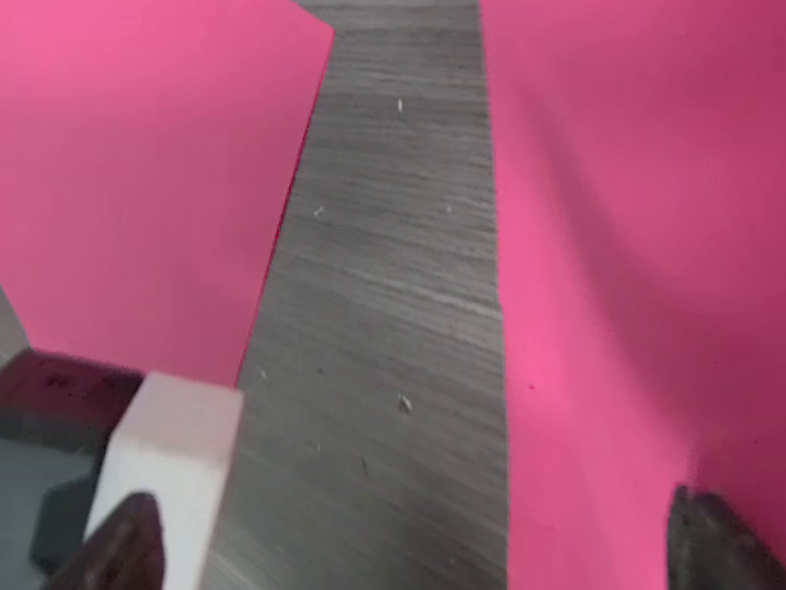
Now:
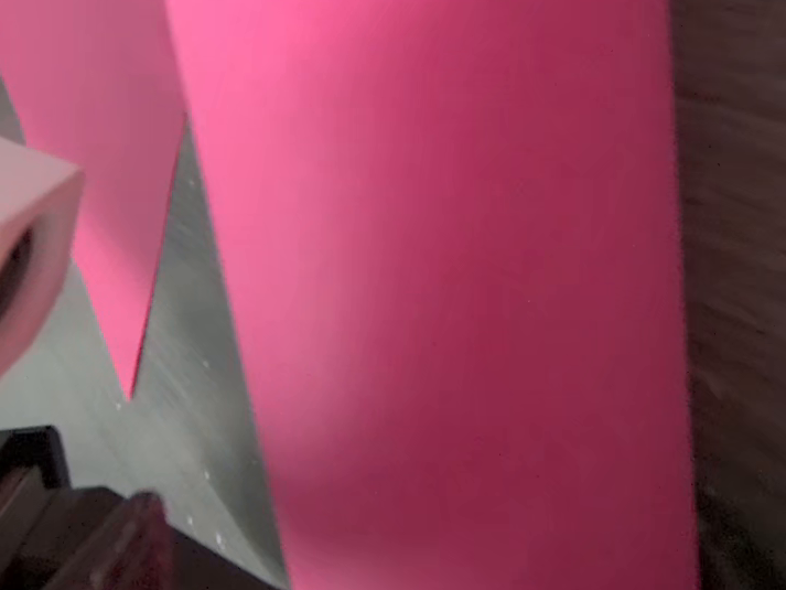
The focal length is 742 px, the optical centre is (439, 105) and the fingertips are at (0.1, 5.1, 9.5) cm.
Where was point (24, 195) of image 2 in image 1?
[230, 426]
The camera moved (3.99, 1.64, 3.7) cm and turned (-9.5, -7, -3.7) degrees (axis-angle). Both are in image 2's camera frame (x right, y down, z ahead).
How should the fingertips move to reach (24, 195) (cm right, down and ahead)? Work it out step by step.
In image 1: (230, 426)
Lens distortion: small
Corrected for the turn = (230, 426) rotated by (9.5, 7, 3.7) degrees = (319, 272)
Disparity in x = 319 − 24 = 295 px
Pixels from centre = 319 − 439 = -120 px
Depth = (focal length × move right − pixels from centre × move ahead) / disparity = (742 × 3.99 − (-120) × 3.7) / 295 = (2960.58 − (-444)) / 295 = 3404.58 / 295 = 11.5 cm
Right of the camera = (x − centre x) × depth / focal length = (24 − 439) × 11.5 / 742 = -6.4 cm
Down from the camera = (y − centre y) × depth / focal length = (195 − 105) × 11.5 / 742 = 1.4 cm
Offset = (right, down, depth) − fingertips = (-6.4, 1.4, 11.5) − (0.1, 5.1, 9.5) = (-6.5, -3.7, 2.0) cm
Between the fingers? no
